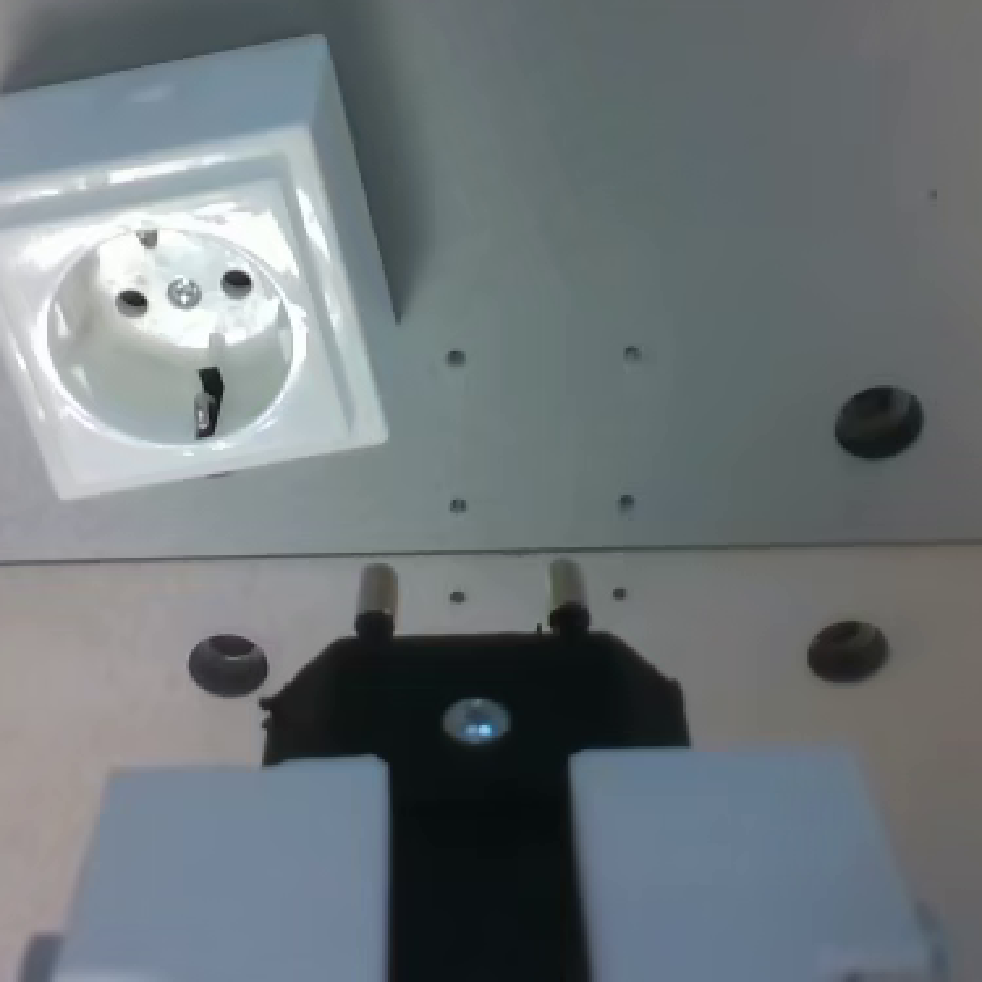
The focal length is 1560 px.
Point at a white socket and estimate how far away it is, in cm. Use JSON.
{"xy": [163, 221], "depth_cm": 25.4}
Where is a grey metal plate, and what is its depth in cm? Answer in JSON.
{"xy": [805, 64], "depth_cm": 29.5}
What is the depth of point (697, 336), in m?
0.322
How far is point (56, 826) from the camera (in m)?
0.386
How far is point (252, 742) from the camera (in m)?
0.374
